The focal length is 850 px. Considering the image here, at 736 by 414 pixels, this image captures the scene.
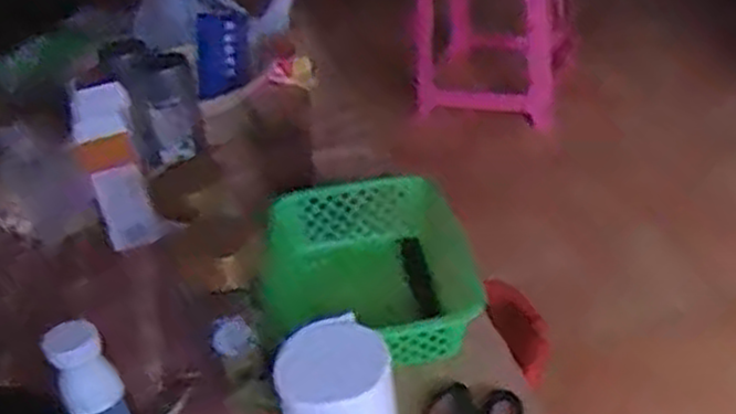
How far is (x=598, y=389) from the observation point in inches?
47.92

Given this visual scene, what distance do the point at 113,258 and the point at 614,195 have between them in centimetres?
140.3

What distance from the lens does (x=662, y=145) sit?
6.572 feet

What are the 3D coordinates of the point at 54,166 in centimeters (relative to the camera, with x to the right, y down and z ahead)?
(-32.9, -4.3, 92.1)

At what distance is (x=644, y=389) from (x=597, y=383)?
0.236 ft

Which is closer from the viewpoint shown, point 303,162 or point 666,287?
point 303,162

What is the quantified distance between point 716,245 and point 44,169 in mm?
1028

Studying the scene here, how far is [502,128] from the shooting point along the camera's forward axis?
207.3 cm

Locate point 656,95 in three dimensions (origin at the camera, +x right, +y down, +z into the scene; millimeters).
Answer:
(719, -277, 2093)

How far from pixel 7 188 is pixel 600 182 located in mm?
1441

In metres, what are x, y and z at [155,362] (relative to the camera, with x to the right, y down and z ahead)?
(-0.198, 0.146, 0.803)

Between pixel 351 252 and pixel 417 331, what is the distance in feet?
0.759

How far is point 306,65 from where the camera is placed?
123.9 centimetres

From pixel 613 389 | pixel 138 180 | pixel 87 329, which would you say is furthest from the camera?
pixel 613 389

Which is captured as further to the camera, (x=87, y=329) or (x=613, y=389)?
(x=613, y=389)

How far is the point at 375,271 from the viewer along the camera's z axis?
0.921 m

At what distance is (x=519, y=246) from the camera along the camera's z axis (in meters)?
1.907

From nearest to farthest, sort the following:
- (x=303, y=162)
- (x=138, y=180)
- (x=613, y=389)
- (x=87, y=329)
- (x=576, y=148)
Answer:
(x=87, y=329) < (x=138, y=180) < (x=303, y=162) < (x=613, y=389) < (x=576, y=148)

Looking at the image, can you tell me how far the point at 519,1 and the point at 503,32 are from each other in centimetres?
9.3

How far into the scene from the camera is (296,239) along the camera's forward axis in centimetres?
89.3

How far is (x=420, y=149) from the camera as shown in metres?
1.865

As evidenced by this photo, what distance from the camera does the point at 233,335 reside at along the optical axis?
2.407ft

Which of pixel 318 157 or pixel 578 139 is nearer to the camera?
pixel 318 157
